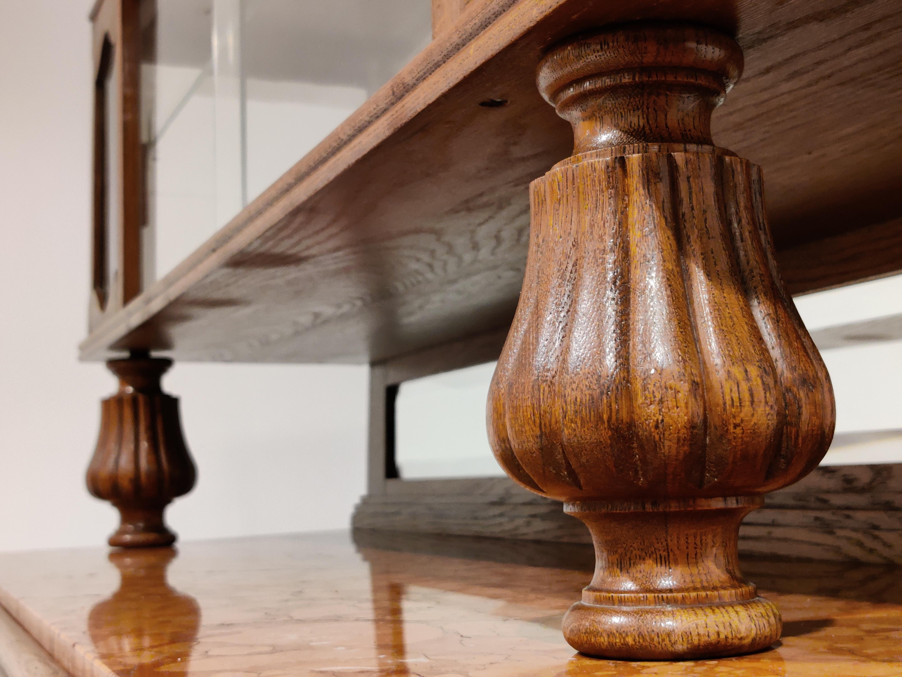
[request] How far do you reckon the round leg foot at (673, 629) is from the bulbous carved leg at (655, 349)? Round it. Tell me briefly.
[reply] Just about 4 inches.
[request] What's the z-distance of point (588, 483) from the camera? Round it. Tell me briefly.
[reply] It's about 20 inches away.
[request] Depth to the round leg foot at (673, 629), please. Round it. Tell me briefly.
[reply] I'd estimate 20 inches.
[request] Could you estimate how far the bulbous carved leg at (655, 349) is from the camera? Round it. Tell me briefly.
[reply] Roughly 20 inches from the viewpoint.
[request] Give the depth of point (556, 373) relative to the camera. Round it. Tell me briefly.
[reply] I'd say 20 inches.
